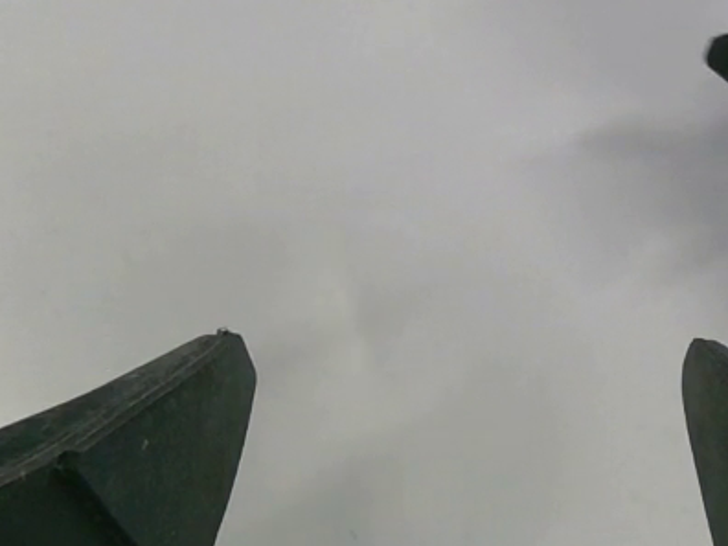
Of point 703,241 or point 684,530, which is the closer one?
point 684,530

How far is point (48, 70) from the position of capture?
12.85 inches

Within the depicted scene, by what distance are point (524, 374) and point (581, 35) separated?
20.5 cm

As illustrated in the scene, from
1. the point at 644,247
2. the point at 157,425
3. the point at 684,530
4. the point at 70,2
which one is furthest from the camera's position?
the point at 644,247

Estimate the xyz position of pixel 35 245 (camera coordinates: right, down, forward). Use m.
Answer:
(-0.116, -0.010, 0.307)

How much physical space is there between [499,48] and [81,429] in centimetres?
35.9

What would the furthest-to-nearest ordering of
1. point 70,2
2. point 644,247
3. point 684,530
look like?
point 644,247, point 684,530, point 70,2

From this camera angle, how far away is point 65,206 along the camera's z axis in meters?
0.314

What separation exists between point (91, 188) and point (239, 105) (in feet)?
0.234

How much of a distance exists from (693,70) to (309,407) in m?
0.326

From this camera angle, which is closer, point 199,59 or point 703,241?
point 199,59

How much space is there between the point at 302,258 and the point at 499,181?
4.41 inches

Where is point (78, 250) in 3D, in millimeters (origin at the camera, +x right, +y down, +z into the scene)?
(-103, -8, 312)

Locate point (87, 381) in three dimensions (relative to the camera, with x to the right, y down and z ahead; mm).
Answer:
(-96, 38, 300)

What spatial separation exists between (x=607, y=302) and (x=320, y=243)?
153 millimetres

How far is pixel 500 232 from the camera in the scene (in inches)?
15.14

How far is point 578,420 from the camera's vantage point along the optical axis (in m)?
0.371

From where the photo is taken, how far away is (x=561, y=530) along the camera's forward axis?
1.154ft

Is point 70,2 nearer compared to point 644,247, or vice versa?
point 70,2

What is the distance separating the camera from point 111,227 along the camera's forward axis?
1.044 feet

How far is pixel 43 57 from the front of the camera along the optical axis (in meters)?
0.327

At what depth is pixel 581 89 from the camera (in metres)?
0.432

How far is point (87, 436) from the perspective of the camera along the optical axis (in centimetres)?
10.0
